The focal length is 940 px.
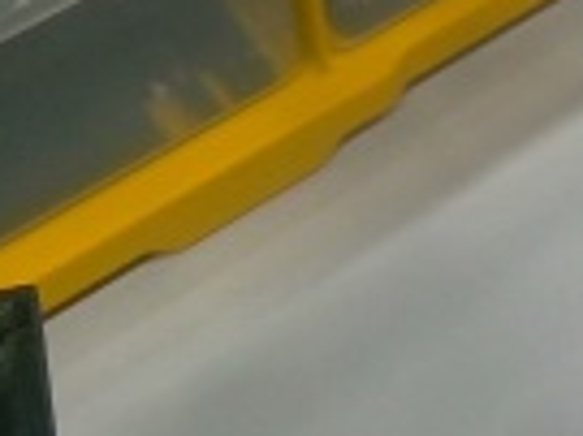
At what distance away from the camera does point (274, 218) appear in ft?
0.889

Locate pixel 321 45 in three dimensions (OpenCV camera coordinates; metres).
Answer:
(0.009, -0.045, 0.253)

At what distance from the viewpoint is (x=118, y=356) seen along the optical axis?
25.5 centimetres

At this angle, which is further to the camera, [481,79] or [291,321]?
[481,79]

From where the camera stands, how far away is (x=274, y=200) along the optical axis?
0.898ft

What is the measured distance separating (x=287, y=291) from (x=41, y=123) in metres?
0.077

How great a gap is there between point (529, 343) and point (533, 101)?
80 mm

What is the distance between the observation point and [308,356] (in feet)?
0.811

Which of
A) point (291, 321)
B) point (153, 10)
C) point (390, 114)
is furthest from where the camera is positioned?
point (390, 114)

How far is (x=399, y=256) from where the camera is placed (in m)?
0.259

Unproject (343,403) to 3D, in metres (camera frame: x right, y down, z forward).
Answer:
(0.014, 0.048, 0.238)

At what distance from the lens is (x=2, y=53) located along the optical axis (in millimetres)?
203

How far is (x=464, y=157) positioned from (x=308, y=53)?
55mm

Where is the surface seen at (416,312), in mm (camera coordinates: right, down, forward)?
(34, 26, 249)

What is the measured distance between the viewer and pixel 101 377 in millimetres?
253

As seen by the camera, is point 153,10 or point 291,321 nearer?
point 153,10

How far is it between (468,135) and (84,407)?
132 millimetres

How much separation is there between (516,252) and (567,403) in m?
0.046

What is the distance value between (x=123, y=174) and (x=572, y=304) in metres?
0.122

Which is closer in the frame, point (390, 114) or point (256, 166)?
point (256, 166)

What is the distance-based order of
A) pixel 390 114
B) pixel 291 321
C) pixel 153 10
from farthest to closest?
pixel 390 114 > pixel 291 321 > pixel 153 10

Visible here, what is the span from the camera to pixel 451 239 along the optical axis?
0.850 feet

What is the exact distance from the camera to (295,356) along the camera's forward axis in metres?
0.248
